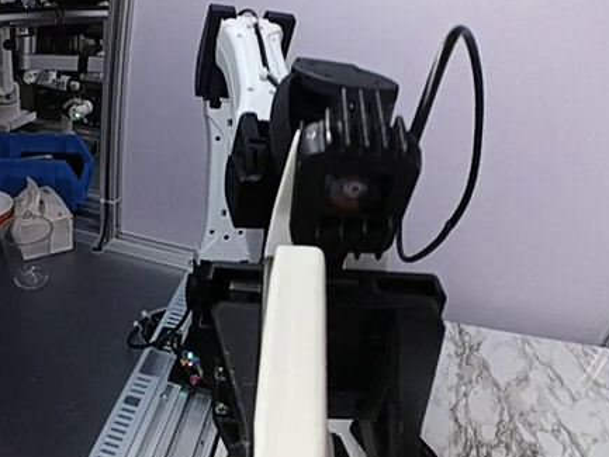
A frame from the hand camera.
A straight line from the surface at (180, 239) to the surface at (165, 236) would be 30 mm long.
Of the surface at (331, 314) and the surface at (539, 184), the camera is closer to the surface at (331, 314).
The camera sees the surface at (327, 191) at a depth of 151 mm.
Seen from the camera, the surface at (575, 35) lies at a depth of 642 mm.
